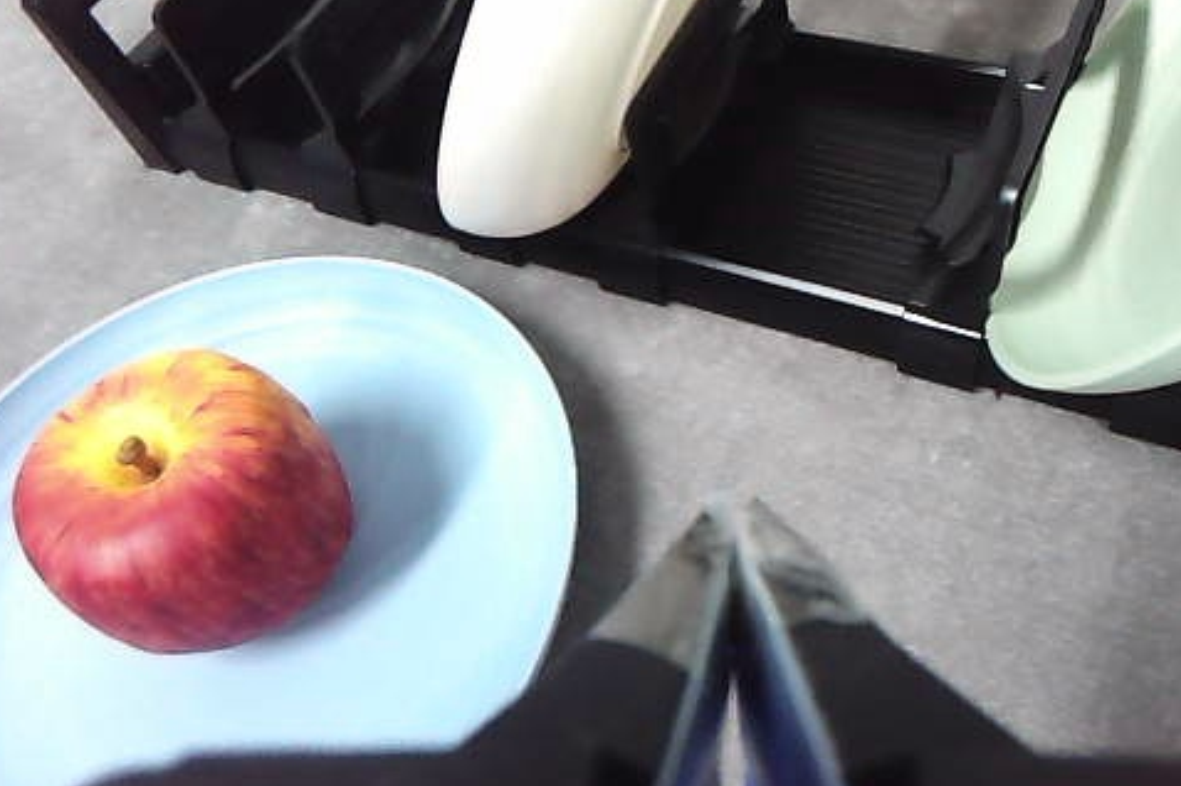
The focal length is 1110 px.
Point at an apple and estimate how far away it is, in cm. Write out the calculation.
Location: (181, 495)
Edges: (93, 385), (274, 627)
Apparent size = √((274 - 93)² + (627 - 385)²) = 302 px
Actual size ≈ 7.3 cm
Depth = focal length × actual size / apparent size = 1110 × 7.3 / 302 = 26.8 cm
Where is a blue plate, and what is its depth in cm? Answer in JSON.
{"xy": [433, 399], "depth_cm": 33.3}
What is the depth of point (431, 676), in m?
0.28
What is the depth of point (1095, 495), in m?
0.29
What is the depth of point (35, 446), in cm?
26.5
